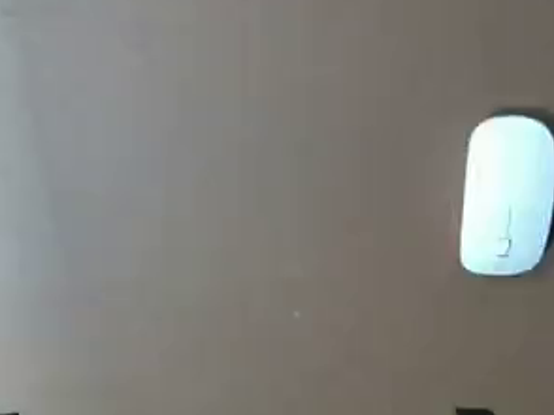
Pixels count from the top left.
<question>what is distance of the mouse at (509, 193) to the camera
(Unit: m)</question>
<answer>0.487 metres</answer>
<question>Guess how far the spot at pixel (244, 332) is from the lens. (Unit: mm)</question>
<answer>548 millimetres</answer>
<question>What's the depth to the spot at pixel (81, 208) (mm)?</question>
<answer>516 millimetres</answer>
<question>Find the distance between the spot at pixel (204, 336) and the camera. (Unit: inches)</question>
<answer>21.7 inches</answer>
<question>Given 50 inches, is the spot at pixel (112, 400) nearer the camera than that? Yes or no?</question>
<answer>Yes</answer>
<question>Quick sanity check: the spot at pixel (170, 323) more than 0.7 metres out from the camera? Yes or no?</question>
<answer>No</answer>
